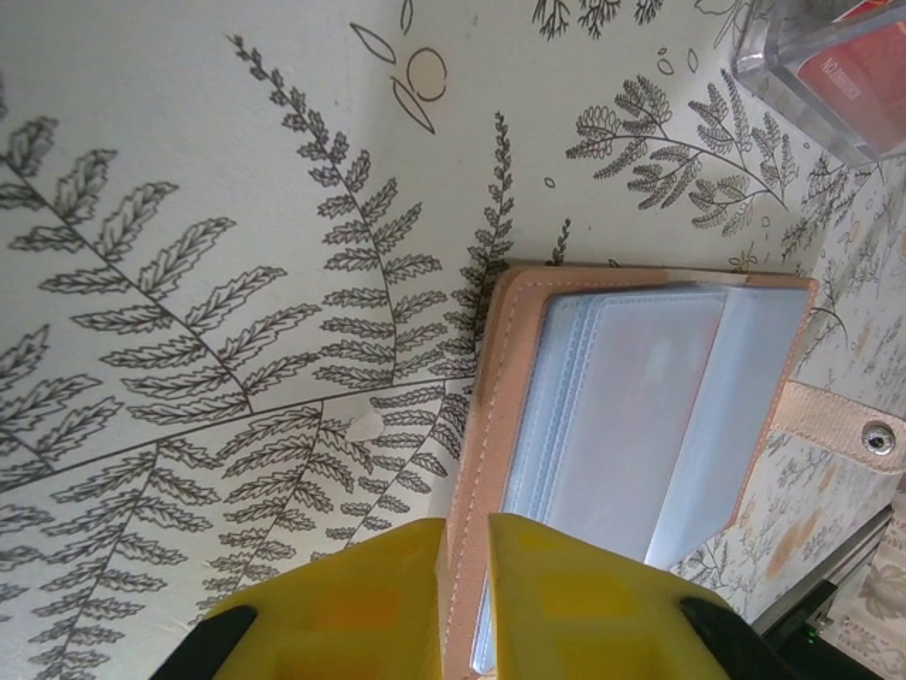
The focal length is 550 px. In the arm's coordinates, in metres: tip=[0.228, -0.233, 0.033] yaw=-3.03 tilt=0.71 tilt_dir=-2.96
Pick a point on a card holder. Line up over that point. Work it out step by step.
Card holder: at (571, 357)
Spot straight below the gripper: (401, 487)
Offset right in the image ~ 0.034 m
Offset up in the image ~ 0.021 m
Image right, in the arm's axes = (cos(yaw), sin(yaw)) = (cos(-3.03), sin(-3.03)) = (-0.994, -0.111)
Image up, in the arm's axes = (-sin(yaw), cos(yaw)) = (0.111, -0.994)
Move = offset right * image right + offset up * image up = 0.034 * (-0.994, -0.111) + 0.021 * (0.111, -0.994) = (-0.031, -0.025) m
New position = tip + move = (0.228, -0.233) + (-0.031, -0.025) = (0.197, -0.258) m
Length of the move = sqrt((-0.031)**2 + (-0.025)**2) = 0.040 m
Already lined up (within 0.02 m)? 0.040 >= 0.02, so no
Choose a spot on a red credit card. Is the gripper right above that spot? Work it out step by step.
Red credit card: at (857, 78)
Spot straight below the gripper: (401, 487)
Offset right in the image ~ 0.131 m
Offset up in the image ~ 0.073 m
Image right, in the arm's axes = (cos(yaw), sin(yaw)) = (cos(-3.03), sin(-3.03)) = (-0.994, -0.111)
Image up, in the arm's axes = (-sin(yaw), cos(yaw)) = (0.111, -0.994)
Move = offset right * image right + offset up * image up = 0.131 * (-0.994, -0.111) + 0.073 * (0.111, -0.994) = (-0.122, -0.087) m
New position = tip + move = (0.228, -0.233) + (-0.122, -0.087) = (0.106, -0.320) m
Length of the move = sqrt((-0.122)**2 + (-0.087)**2) = 0.150 m
Lined up (within 0.02 m)? 0.150 >= 0.02, so no
